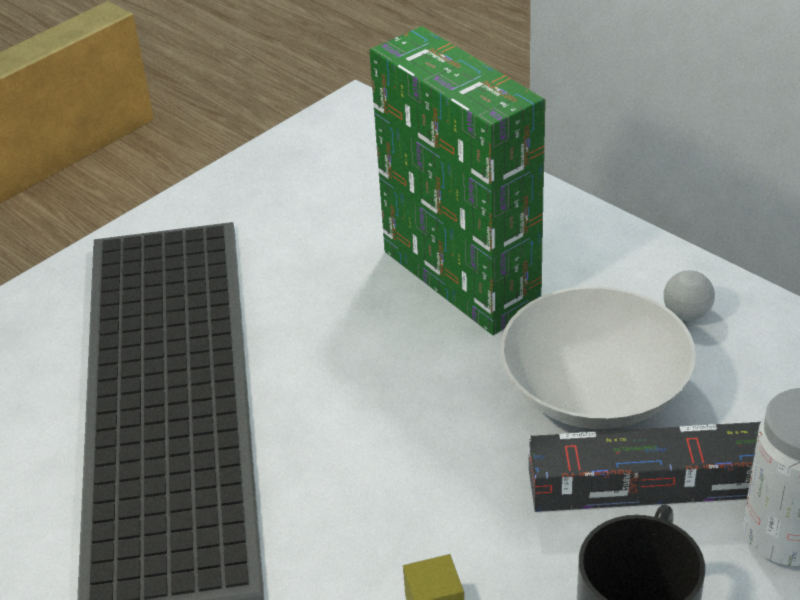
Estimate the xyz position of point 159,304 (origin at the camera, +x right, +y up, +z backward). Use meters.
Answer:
(-0.208, -0.004, -1.211)

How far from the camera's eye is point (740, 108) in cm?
154.8

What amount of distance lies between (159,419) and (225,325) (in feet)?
0.383

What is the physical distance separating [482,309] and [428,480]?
0.585ft

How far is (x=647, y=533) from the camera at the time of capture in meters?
0.917

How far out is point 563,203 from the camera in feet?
4.327

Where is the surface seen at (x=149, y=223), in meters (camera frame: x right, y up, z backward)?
(-0.238, 0.073, -1.328)

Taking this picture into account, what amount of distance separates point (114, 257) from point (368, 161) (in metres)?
0.276

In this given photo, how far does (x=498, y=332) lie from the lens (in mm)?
1186

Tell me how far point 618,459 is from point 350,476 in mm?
205

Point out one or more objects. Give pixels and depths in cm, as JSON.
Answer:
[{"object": "ball", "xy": [689, 295], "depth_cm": 115.7}]

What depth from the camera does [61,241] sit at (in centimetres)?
283.4

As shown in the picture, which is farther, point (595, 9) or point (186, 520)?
point (595, 9)

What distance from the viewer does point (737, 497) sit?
3.387 feet

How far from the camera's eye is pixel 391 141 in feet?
3.857

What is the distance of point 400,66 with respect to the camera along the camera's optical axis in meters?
1.114

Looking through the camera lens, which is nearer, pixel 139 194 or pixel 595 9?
pixel 595 9

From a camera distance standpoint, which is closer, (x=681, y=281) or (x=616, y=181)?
(x=681, y=281)
